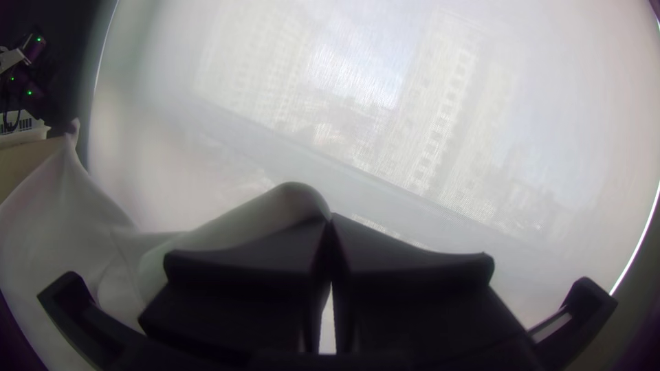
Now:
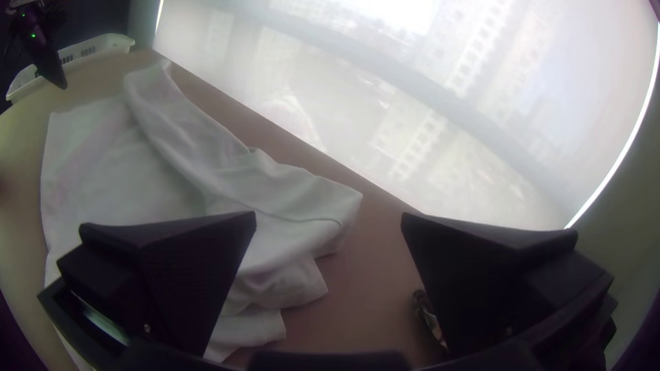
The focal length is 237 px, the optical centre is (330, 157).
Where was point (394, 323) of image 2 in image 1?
out of view
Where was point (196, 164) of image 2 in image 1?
out of view
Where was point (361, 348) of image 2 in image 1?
out of view
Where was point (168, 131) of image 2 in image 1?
out of view
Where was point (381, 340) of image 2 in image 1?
out of view
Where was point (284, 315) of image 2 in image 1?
out of view
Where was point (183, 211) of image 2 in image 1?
out of view
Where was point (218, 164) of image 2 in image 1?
out of view
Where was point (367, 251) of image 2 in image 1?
out of view
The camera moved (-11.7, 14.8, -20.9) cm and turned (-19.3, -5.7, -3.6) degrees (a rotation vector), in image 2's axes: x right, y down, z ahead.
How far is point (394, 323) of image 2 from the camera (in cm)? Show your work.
In image 1: out of view, so can't triangulate
Depth: about 23.9 cm
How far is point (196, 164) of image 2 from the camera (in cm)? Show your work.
In image 1: out of view, so can't triangulate
Depth: about 30.2 cm
